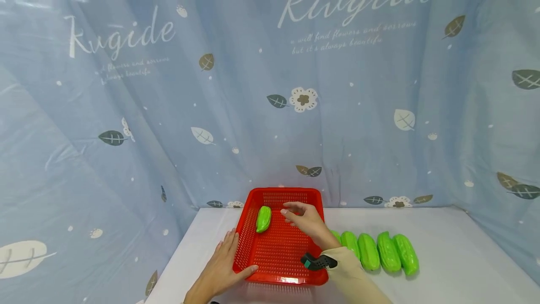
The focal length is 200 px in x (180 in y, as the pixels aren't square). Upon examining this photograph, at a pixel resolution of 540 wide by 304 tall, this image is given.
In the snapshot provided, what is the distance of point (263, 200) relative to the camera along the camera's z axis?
0.755m

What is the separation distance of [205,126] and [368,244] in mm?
628

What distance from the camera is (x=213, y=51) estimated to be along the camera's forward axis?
51.6 cm

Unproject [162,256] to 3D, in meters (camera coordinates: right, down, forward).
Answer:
(-0.345, 0.363, 0.613)

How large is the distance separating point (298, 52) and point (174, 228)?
2.413ft

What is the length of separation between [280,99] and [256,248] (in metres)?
0.526

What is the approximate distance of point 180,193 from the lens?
77.4 cm

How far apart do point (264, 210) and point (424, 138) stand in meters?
0.582

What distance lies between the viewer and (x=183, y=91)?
57.1cm

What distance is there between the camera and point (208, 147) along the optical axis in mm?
664

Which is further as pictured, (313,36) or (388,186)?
(388,186)

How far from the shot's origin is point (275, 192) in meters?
0.739

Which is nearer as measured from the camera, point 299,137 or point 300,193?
point 299,137

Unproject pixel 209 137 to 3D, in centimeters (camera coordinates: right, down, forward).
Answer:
(-20.4, -5.2, 64.2)

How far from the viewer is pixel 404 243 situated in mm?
565

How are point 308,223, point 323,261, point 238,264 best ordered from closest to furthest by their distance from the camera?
1. point 323,261
2. point 308,223
3. point 238,264

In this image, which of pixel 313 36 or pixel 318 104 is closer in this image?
pixel 313 36

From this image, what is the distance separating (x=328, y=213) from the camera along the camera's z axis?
29.33 inches

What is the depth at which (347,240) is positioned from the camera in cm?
59.4

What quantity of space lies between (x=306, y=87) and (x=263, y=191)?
0.438 meters

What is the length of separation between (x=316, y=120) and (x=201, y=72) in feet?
1.179

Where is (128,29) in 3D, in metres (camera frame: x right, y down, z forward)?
(-0.363, -0.345, 0.495)

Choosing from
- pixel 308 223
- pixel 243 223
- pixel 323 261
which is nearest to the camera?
pixel 323 261
